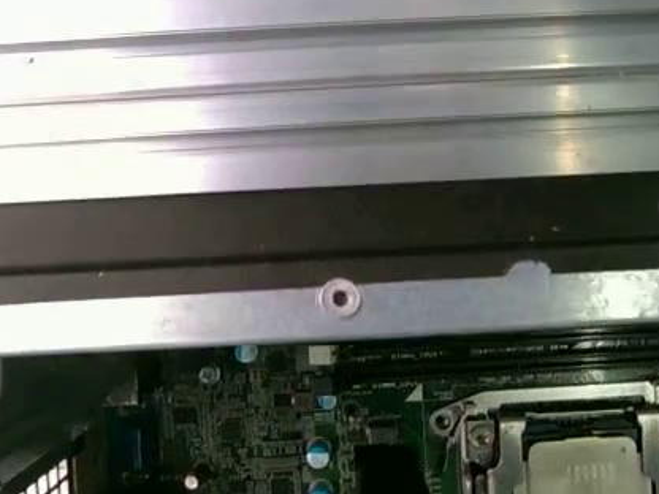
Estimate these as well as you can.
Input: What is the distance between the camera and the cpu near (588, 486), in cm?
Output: 21.7 centimetres
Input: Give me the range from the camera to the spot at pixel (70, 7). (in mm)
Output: 247 millimetres
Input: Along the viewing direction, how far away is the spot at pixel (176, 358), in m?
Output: 0.226 metres
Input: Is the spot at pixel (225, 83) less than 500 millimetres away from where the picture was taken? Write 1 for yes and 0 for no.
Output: 1
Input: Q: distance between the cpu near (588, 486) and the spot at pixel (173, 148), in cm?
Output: 19.9 centimetres
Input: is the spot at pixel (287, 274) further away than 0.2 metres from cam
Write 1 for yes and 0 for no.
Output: 0
